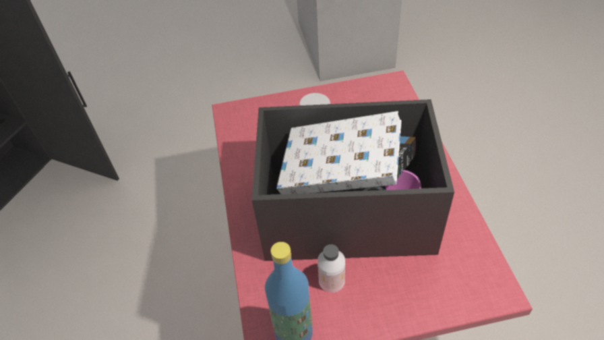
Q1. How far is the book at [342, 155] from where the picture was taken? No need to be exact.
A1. 1.06m

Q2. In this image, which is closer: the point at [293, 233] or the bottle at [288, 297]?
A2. The bottle at [288, 297]

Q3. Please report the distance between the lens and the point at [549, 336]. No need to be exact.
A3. 1.72m

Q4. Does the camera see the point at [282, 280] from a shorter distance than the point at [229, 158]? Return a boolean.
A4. True

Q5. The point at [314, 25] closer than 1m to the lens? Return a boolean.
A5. False

